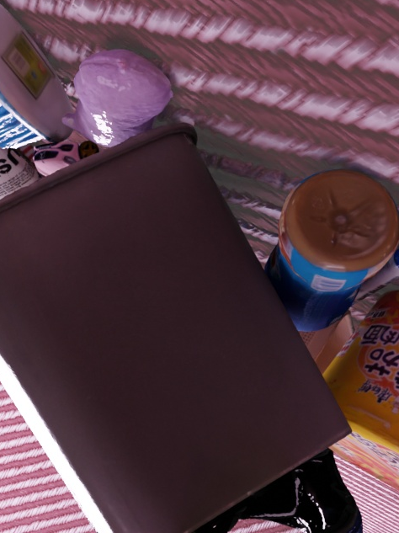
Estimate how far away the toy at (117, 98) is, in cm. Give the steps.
Edges: (143, 57), (88, 139)
Actual size ≈ 6.4 cm
Apparent size = √((143 − 88)² + (139 − 57)²) = 99 px
Focal length ≈ 770 px
Distance from the camera = focal length × actual size ÷ apparent size = 770 × 6.4 ÷ 99 = 49.8 cm
